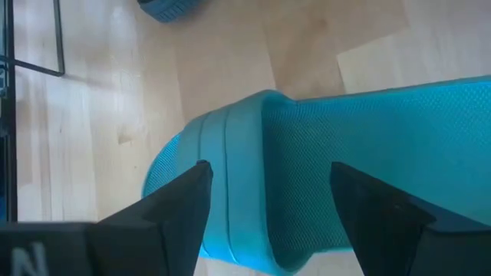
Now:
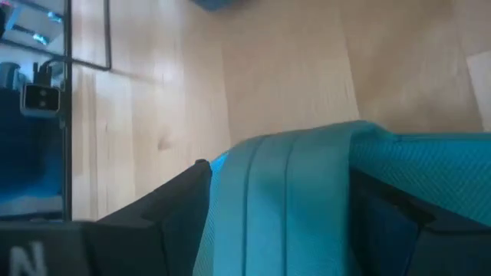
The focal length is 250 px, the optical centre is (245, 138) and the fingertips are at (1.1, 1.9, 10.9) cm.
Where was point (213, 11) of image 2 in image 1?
[165, 24]
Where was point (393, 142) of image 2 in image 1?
[293, 106]
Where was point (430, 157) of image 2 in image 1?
[314, 113]
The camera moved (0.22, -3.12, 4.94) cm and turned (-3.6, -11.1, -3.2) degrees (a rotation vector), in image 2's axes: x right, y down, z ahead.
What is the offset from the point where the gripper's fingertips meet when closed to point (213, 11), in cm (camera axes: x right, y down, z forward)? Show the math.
In image 1: (165, 24)
Lens distortion: small
Corrected for the turn = (165, 24) rotated by (3.6, 11.1, 3.2) degrees = (221, 6)
Disparity in x = 221 − 213 = 8 px, too small to triangulate
Estimated depth ≈ 22.0 cm
Right of the camera = (x − centre x) × depth / focal length = (213 − 245) × 22.0 / 250 = -2.8 cm
Down from the camera = (y − centre y) × depth / focal length = (11 − 138) × 22.0 / 250 = -11.2 cm
Offset = (right, down, depth) − fingertips = (-2.8, -11.2, 22.0) − (1.1, 1.9, 10.9) = (-3.9, -13.1, 11.1) cm
Would closing now pinch that exact spot? no
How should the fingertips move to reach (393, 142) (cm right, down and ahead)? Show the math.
In image 1: (293, 106)
Lens distortion: small
Corrected for the turn = (293, 106) rotated by (3.6, 11.1, 3.2) degrees = (349, 92)
Disparity in y = 92 − 142 = -50 px
Pixels from centre = 92 − 138 = -46 px
Depth = (focal length × move down − pixels from centre × move ahead) / disparity = (250 × (-3.12) − (-46) × 4.94) / (-50) = (-780 − (-227.24)) / (-50) = -552.76 / (-50) = 11.1 cm
Right of the camera = (x − centre x) × depth / focal length = (393 − 245) × 11.1 / 250 = 6.6 cm
Down from the camera = (y − centre y) × depth / focal length = (142 − 138) × 11.1 / 250 = 0.2 cm
Offset = (right, down, depth) − fingertips = (6.6, 0.2, 11.1) − (1.1, 1.9, 10.9) = (5.5, -1.7, 0.2) cm
Would closing now pinch that exact spot? no
